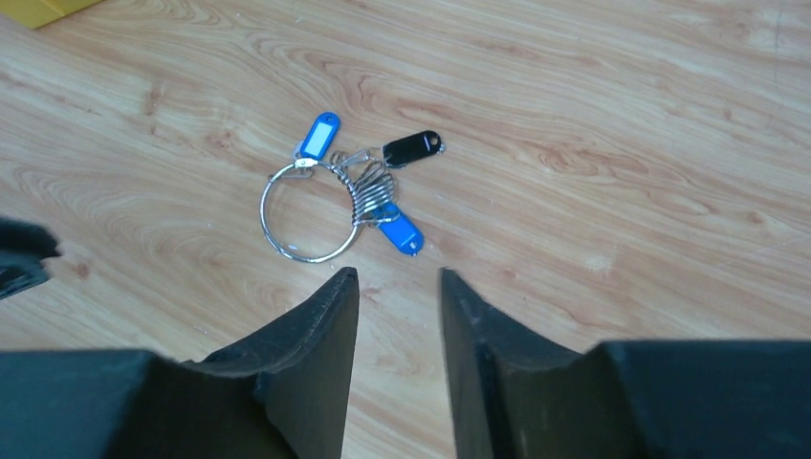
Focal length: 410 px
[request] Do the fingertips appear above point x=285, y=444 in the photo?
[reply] Yes.
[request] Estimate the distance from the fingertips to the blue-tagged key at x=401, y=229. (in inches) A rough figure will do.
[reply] The blue-tagged key at x=401, y=229 is 7 inches away.
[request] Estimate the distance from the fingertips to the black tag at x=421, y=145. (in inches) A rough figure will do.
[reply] The black tag at x=421, y=145 is 8 inches away.
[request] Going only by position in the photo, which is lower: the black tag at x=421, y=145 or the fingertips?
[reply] In the photo, the fingertips appear lower than the black tag at x=421, y=145.
